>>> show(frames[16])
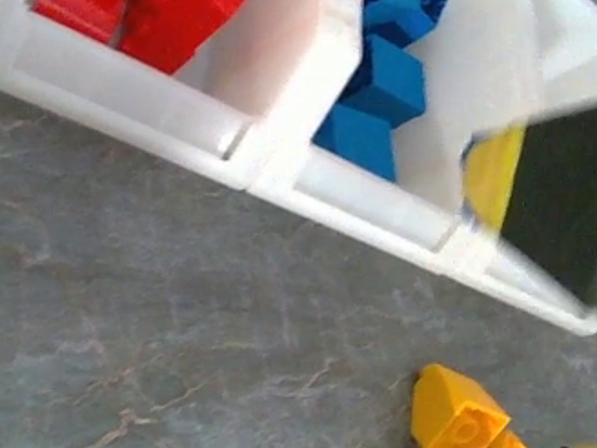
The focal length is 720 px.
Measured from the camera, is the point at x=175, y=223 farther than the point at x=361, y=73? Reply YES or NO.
NO.

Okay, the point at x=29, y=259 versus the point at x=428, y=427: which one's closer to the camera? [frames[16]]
The point at x=29, y=259.

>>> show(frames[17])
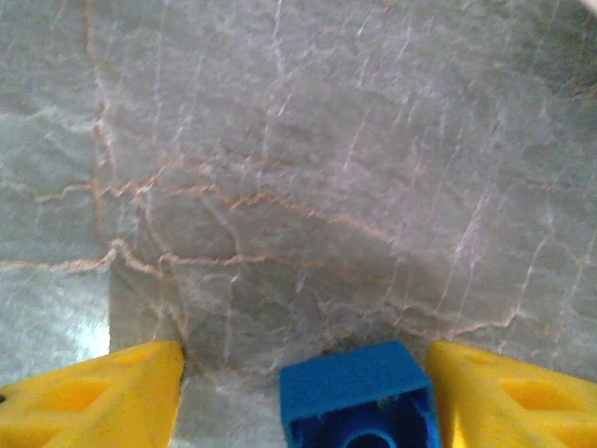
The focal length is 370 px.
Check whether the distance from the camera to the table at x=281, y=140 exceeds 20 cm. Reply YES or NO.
NO.

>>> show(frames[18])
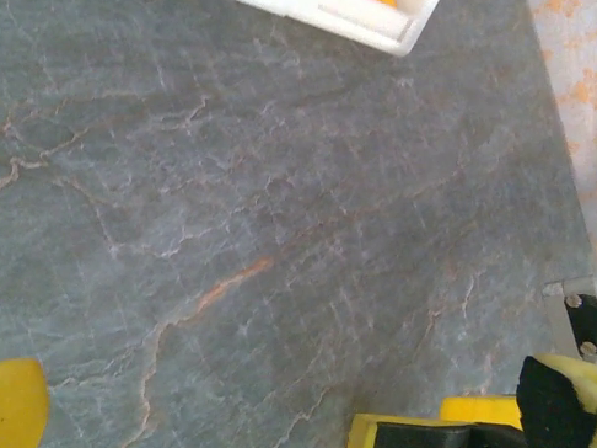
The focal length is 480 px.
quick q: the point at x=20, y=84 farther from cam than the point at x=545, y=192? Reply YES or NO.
NO.

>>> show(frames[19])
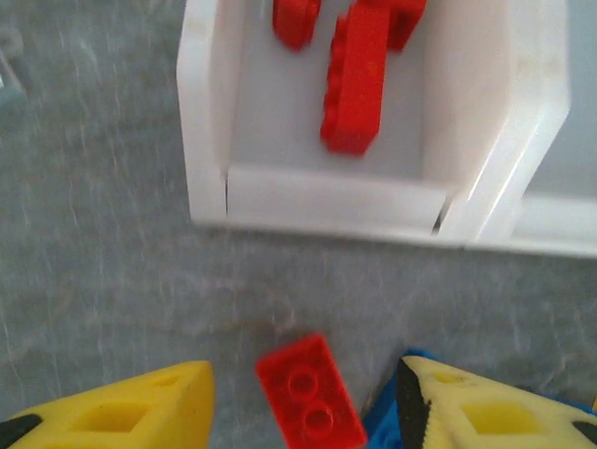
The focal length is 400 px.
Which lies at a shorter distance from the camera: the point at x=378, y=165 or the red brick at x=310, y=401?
The red brick at x=310, y=401.

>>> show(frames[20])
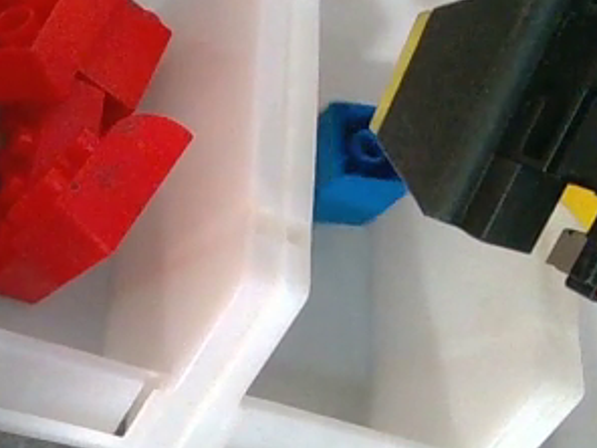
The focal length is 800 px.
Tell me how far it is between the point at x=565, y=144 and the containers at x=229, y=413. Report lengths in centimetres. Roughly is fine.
About 11 cm.

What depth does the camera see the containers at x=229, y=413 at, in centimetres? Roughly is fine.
About 22 cm.

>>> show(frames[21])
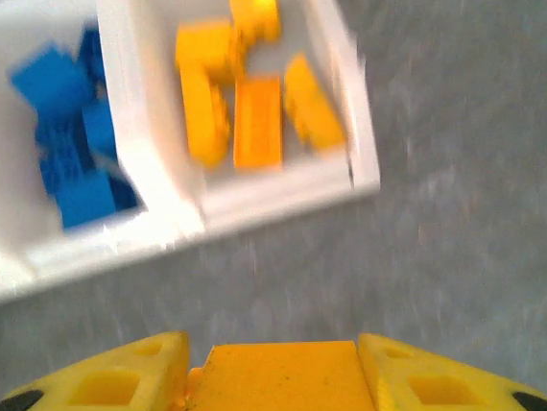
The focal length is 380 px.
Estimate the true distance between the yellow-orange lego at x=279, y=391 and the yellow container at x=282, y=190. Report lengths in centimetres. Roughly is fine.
About 15 cm.

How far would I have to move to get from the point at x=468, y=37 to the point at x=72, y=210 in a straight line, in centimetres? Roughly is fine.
About 29 cm.

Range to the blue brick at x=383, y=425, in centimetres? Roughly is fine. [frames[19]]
About 17 cm.

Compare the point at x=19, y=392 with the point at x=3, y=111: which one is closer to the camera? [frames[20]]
The point at x=19, y=392.

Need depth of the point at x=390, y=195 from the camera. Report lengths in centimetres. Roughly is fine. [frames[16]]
About 32 cm.

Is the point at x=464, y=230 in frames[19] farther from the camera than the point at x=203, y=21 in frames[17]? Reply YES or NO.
YES.

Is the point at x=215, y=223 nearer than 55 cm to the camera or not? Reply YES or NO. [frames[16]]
YES.

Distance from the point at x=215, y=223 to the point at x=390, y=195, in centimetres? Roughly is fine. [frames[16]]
About 8 cm.

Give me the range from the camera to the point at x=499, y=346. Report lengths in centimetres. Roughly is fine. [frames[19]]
About 20 cm.

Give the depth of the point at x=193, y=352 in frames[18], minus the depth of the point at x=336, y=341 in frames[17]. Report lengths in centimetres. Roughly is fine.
13 cm.

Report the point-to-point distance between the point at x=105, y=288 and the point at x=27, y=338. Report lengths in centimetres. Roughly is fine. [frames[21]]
About 7 cm.

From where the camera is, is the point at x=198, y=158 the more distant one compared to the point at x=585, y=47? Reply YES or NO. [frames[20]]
YES.

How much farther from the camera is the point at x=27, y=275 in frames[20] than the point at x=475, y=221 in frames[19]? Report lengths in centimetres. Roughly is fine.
5 cm.

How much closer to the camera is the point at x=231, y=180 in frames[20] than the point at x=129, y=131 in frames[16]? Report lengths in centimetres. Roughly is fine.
4 cm.

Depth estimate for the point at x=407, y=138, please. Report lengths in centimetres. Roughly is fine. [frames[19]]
About 21 cm.

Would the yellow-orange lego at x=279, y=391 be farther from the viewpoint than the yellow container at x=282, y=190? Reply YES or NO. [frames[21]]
NO.

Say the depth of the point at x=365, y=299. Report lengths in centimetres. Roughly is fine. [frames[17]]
About 10 cm.

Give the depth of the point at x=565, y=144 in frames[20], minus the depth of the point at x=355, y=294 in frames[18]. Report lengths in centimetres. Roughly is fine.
-12 cm.

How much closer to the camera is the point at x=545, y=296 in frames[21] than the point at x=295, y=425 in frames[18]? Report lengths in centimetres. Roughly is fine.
5 cm.

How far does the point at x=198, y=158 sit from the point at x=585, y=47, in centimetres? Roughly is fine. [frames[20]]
About 10 cm.

